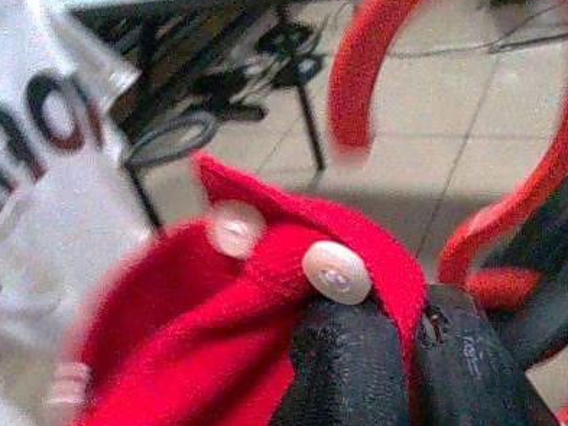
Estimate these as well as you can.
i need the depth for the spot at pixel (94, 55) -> 716 millimeters
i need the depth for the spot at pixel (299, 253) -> 87 millimeters
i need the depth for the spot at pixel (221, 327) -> 103 millimeters
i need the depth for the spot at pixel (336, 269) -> 79 millimeters
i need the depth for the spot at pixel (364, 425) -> 59 millimeters
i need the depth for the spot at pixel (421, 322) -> 76 millimeters
